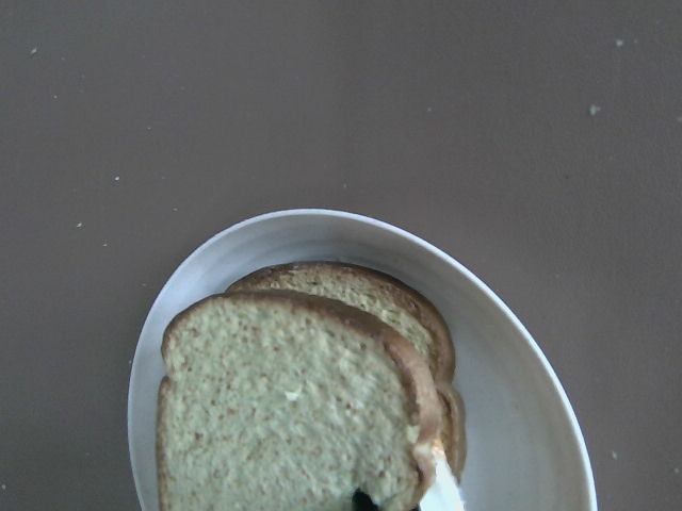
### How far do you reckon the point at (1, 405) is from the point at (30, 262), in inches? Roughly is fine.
4 in

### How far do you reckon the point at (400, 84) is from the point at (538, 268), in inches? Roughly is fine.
4 in

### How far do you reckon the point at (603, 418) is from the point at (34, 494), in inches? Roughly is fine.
14 in

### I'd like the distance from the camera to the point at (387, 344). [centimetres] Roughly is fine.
16 cm

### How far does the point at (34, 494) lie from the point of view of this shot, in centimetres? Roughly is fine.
33 cm

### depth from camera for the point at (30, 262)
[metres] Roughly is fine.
0.32 m

